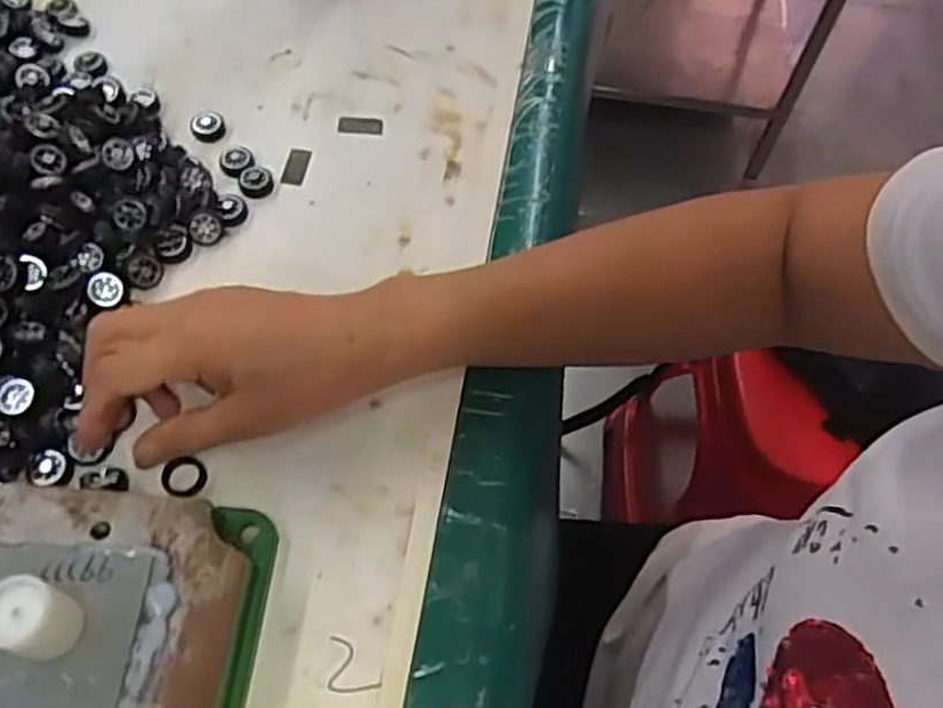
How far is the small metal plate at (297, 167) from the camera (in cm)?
48.0
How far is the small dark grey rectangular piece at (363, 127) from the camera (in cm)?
50.0
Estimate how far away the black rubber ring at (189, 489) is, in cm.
37.9
